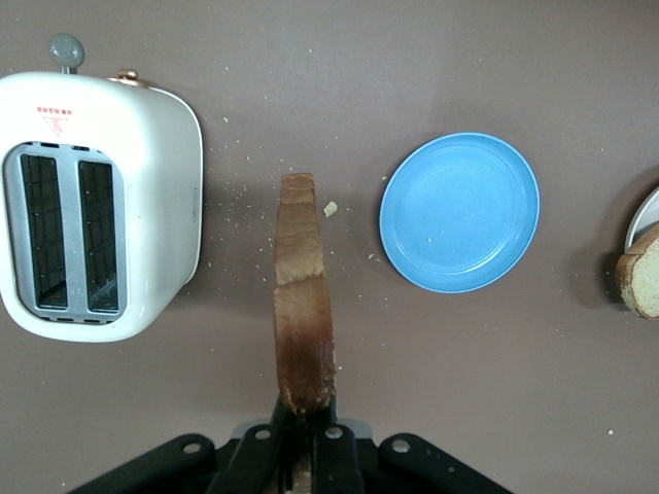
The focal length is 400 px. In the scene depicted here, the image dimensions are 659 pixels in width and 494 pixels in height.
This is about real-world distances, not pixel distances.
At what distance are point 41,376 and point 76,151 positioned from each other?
15.20 inches

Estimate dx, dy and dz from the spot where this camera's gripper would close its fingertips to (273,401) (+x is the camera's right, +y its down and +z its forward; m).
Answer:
(-0.075, 0.152, 0.403)

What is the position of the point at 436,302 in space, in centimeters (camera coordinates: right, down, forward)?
(14.0, 6.9, 54.0)

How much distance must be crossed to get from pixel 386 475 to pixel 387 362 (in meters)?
0.470

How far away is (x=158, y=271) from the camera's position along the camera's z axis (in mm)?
348

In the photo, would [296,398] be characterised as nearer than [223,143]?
Yes

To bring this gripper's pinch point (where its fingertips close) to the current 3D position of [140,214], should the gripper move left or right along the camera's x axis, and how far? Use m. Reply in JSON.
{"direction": "left", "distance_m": 0.143}

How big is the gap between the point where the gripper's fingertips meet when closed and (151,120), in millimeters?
263

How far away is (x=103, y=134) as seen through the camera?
295mm

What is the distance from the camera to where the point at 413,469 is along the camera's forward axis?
99 millimetres

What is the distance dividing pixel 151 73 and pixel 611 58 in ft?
1.722

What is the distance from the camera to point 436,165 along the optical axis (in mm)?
476

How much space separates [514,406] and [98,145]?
628mm

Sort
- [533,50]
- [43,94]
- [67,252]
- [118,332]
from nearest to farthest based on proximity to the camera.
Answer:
[43,94] → [67,252] → [118,332] → [533,50]

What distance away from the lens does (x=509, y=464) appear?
0.633m

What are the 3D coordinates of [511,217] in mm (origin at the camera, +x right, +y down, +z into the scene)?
(225, -43, 501)

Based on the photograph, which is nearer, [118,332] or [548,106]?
[118,332]

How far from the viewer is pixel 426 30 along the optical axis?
440 millimetres

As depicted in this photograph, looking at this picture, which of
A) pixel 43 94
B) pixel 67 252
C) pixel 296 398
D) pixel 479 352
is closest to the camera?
pixel 296 398

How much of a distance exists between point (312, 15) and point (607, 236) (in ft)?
1.529

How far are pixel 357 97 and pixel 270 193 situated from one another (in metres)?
0.151

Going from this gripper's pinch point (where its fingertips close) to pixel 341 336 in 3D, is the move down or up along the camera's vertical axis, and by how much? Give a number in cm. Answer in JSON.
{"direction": "down", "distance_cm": 5.3}

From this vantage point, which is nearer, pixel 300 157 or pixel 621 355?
pixel 300 157

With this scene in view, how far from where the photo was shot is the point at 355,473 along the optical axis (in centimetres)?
9.2

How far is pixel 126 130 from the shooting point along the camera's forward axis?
0.298 meters

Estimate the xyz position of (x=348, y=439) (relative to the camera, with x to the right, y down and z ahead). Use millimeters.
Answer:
(4, 54, 114)

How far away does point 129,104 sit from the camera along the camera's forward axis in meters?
0.300
